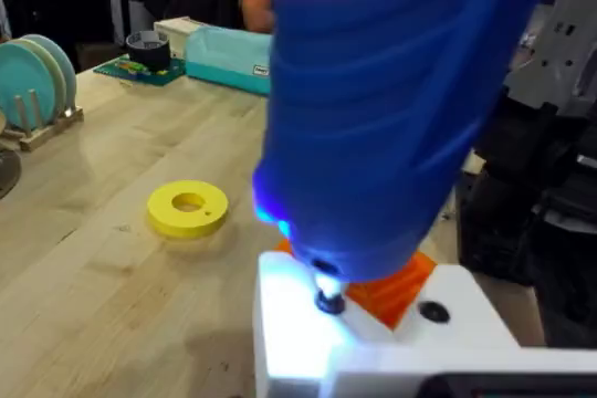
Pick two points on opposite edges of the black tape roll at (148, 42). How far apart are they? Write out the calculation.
True span ≈ 7.9 cm
Opposite edges: (128, 51), (169, 51)
Apparent span = 169 - 128 = 41 px
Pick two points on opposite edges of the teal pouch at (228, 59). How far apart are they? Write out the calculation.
True span ≈ 10.1 cm
Opposite edges: (225, 84), (233, 30)
Apparent span = sqrt((233 - 225)^2 + (84 - 30)^2) = 55 px
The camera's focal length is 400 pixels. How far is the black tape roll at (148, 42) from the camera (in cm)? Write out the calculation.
Depth = focal length * true span / apparent span = 400 * 7.9 / 41 = 77.1 cm
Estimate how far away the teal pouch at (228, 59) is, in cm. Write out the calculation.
Depth = focal length * true span / apparent span = 400 * 10.1 / 55 = 73.5 cm
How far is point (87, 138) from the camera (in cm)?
59.2
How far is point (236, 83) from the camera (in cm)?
78.5
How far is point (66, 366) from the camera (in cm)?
30.2
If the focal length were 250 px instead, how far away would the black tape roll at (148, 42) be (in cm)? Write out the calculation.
Depth = focal length * true span / apparent span = 250 * 7.9 / 41 = 48.2 cm
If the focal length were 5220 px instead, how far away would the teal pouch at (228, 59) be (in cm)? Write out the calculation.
Depth = focal length * true span / apparent span = 5220 * 10.1 / 55 = 958.6 cm
